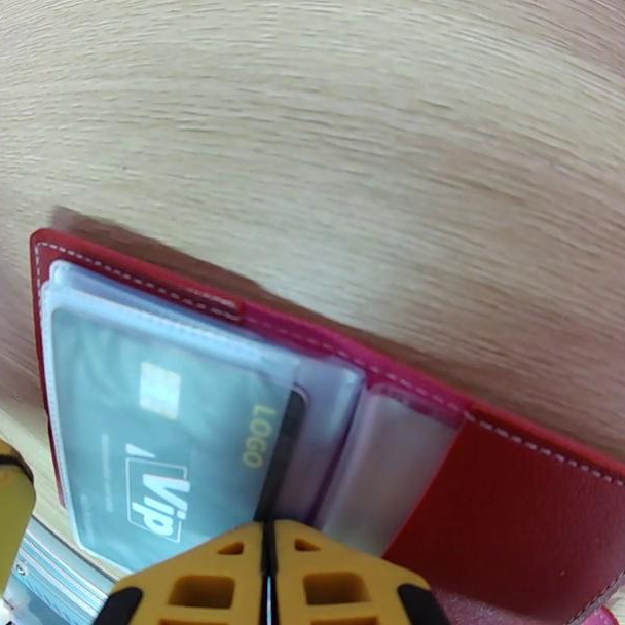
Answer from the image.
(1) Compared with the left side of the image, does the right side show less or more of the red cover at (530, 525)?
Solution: more
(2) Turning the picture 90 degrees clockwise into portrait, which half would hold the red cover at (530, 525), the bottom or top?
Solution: bottom
